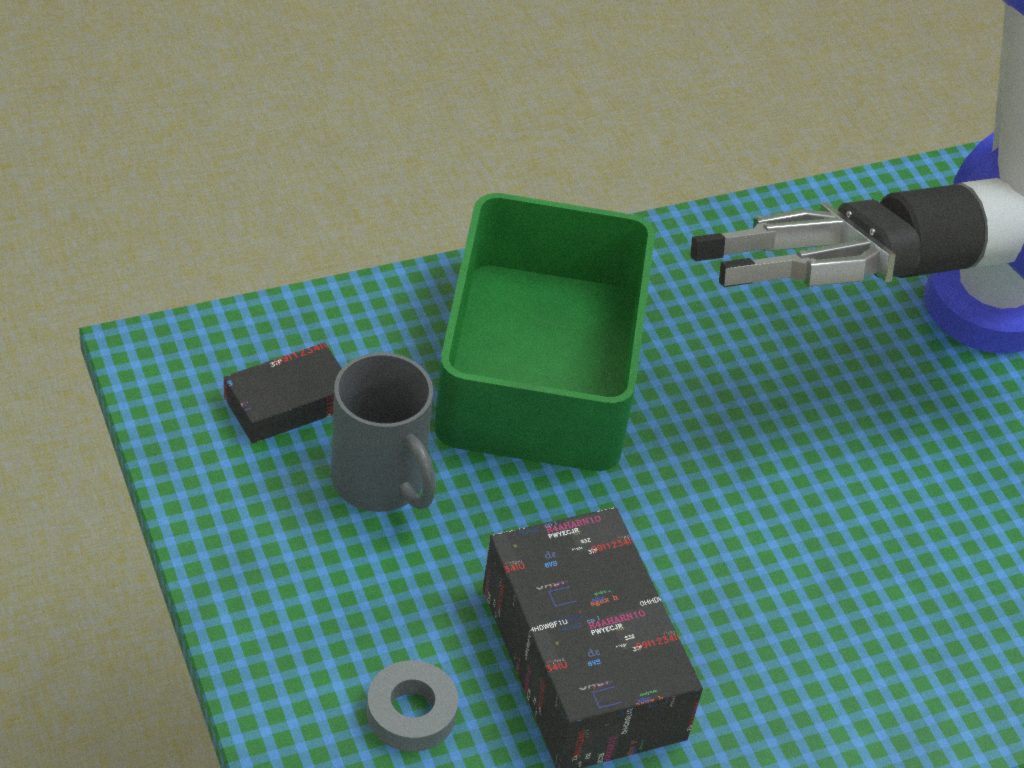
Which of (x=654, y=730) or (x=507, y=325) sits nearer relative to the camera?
(x=654, y=730)

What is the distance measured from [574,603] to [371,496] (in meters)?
0.202

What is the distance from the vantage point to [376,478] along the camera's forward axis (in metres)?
1.555

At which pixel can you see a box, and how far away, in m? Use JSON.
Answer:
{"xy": [283, 392], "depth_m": 1.622}

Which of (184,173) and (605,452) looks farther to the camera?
(184,173)

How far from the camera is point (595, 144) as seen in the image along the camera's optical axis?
2.881 metres

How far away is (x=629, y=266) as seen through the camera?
5.737 feet

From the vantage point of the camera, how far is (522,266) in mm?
1768

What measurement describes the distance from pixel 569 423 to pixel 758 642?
224mm

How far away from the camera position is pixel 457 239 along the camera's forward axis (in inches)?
107.42

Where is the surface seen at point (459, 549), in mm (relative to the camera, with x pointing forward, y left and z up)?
(1569, 40, -127)

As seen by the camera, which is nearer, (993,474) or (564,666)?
(564,666)

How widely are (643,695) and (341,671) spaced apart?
227 mm

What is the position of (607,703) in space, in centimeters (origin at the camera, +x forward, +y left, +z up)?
(140.6, -6.6, -22.0)

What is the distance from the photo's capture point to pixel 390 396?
159.1cm

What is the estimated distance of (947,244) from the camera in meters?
1.526

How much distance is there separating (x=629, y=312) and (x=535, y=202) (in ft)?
0.419

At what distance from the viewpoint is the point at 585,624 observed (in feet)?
4.753
